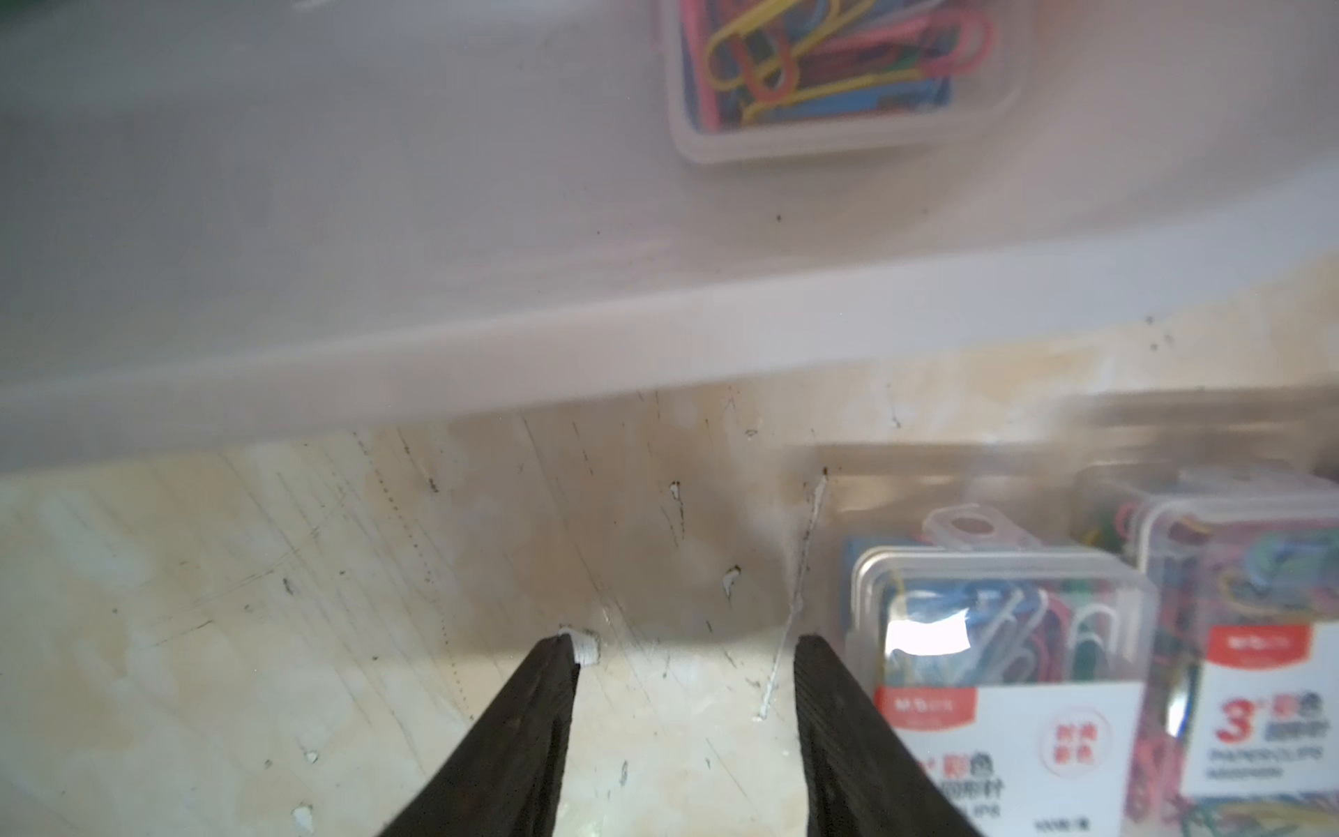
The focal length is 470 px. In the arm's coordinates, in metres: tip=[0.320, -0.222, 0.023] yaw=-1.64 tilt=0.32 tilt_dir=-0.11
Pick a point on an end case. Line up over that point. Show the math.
End case: pixel (1001, 651)
Going straight down, the gripper lands at: (673, 631)
Gap right in the image ~ 0.056 m
Gap up in the image ~ 0.012 m (measured parallel to the ground, though from here the point appears below the landing spot)
Image right, in the arm's axes = (cos(yaw), sin(yaw)) = (cos(-1.64), sin(-1.64)) = (-0.069, -0.998)
Image up, in the arm's axes = (-sin(yaw), cos(yaw)) = (0.998, -0.069)
Move = gap right * image right + gap up * image up = 0.056 * (-0.069, -0.998) + 0.012 * (0.998, -0.069) = (0.008, -0.057) m
New position = tip + move = (0.320, -0.222) + (0.008, -0.057) = (0.328, -0.279) m
Length of the move = sqrt(0.008**2 + (-0.057)**2) = 0.058 m
Already lined up (within 0.02 m)? 0.058 >= 0.02, so no
